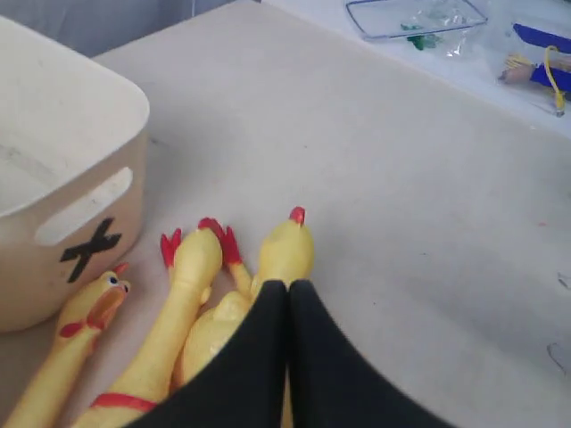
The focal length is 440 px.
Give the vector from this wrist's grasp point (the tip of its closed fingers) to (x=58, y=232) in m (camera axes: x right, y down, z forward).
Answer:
(-0.153, -0.006, 0.178)

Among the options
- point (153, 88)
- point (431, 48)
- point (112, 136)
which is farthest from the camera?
point (431, 48)

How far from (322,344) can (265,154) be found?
463mm

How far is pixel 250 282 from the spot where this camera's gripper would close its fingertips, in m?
0.277

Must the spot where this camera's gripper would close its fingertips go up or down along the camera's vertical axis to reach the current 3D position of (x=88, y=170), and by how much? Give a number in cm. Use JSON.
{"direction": "up", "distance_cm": 4.6}

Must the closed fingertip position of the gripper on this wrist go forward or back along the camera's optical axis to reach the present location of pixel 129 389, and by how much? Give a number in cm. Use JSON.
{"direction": "forward", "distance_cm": 14.3}

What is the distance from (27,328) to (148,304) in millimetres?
88

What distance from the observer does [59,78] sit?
0.378 m

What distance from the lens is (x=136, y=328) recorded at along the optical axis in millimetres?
352

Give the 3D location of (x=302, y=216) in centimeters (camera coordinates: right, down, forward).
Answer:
(1.3, 1.6, 30.6)

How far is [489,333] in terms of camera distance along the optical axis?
1.377 feet

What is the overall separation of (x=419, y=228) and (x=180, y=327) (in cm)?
30.3

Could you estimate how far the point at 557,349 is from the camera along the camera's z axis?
0.422 metres

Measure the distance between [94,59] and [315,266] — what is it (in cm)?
43.5

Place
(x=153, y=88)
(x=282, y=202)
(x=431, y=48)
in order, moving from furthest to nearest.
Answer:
1. (x=431, y=48)
2. (x=153, y=88)
3. (x=282, y=202)

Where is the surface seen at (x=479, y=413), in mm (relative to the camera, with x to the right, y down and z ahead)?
(159, 180, 364)

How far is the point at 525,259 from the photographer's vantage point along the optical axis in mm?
502

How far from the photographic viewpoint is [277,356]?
0.277ft

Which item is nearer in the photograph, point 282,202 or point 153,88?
point 282,202

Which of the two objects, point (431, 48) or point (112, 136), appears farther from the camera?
point (431, 48)

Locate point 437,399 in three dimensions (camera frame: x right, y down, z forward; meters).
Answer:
(0.125, 0.169, 0.364)

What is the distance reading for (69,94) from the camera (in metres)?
0.382

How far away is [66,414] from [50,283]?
0.291 feet

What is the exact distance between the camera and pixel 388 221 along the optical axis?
0.500 metres

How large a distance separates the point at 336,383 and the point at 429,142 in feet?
1.993

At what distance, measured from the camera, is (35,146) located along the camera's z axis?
44.6 cm
